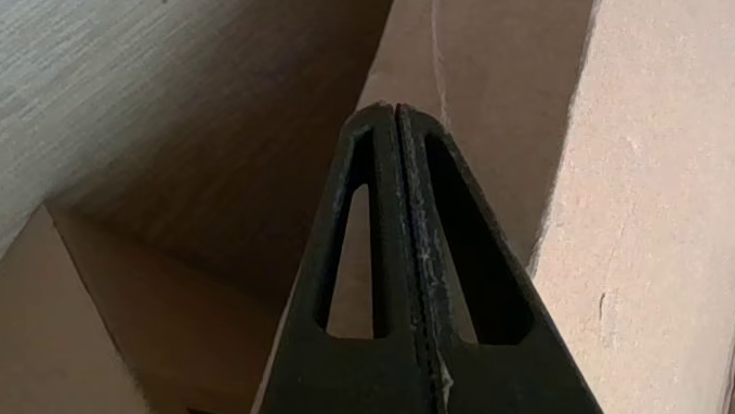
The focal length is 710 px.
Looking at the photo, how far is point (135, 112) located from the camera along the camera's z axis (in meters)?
0.223

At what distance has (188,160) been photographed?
242mm

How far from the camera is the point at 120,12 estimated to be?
0.678ft

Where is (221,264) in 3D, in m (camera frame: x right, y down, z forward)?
(-0.057, 0.022, 0.269)

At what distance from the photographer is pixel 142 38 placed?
0.703 ft

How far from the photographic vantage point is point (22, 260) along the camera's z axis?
0.212 meters

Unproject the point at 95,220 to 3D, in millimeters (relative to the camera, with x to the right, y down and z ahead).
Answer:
(-92, 4, 232)

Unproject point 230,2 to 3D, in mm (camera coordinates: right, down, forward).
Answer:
(-47, -69, 228)

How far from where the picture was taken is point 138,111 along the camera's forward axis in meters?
0.223

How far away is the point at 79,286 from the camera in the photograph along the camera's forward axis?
0.187 m

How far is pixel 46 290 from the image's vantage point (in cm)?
19.6

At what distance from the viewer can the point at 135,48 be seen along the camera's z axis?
214mm
